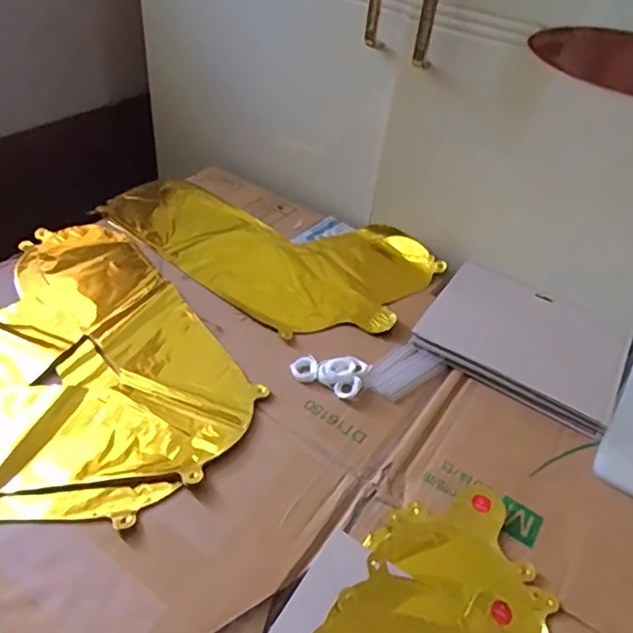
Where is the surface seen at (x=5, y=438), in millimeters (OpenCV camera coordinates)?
(-261, 102, 480)

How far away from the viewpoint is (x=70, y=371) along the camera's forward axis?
1.775 ft

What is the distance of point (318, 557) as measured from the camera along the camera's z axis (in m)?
0.437

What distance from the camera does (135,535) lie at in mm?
433

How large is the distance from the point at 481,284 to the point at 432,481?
0.280 metres

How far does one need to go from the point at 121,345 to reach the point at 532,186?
49.5 cm

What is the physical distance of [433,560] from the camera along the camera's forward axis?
1.433ft

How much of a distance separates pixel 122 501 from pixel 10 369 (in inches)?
7.25

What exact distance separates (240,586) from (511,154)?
54.1 cm

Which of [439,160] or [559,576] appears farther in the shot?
[439,160]

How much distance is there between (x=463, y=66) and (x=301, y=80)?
1.931 ft

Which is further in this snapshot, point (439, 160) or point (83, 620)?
point (439, 160)

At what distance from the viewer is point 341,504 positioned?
47.1 centimetres

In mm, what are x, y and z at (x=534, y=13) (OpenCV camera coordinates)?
(243, -338, 642)

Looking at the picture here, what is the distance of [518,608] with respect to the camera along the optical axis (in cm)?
41.9

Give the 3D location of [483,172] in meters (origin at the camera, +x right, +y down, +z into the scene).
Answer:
(0.200, -0.173, 0.695)

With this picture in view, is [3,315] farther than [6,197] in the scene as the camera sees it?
No

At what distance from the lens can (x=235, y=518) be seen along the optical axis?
44.9cm

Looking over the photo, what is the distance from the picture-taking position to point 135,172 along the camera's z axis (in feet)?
3.802

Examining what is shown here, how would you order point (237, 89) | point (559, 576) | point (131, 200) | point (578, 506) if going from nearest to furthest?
point (559, 576)
point (578, 506)
point (131, 200)
point (237, 89)

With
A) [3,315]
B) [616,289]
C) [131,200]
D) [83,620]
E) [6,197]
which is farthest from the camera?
[6,197]

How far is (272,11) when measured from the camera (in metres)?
1.094

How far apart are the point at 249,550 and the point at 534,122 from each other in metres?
0.534
